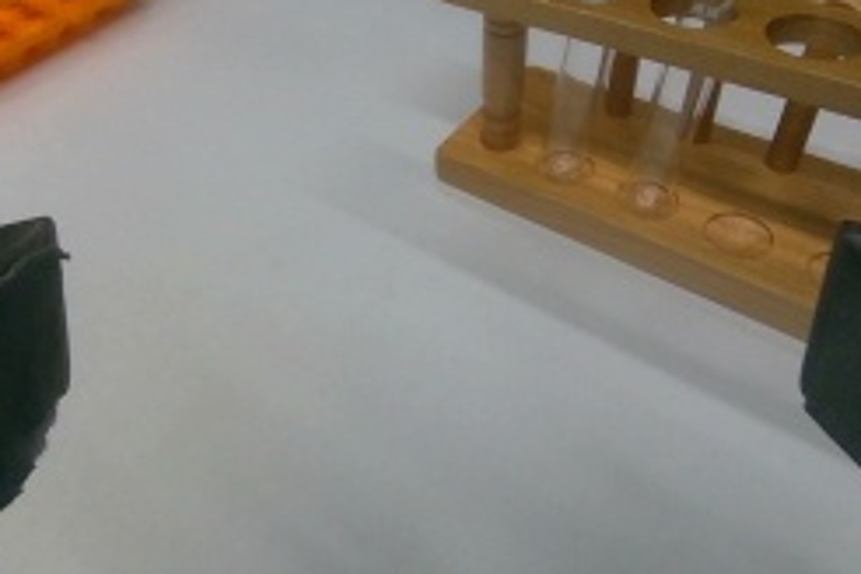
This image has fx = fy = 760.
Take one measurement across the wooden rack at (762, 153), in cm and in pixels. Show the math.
True size: about 9.0 cm
Edges: (731, 307), (793, 2)
Size in pixels = sqrt((793 - 731)^2 + (307 - 2)^2) = 311 px
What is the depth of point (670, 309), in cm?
23.4
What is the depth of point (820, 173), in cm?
25.0
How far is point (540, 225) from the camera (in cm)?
26.6
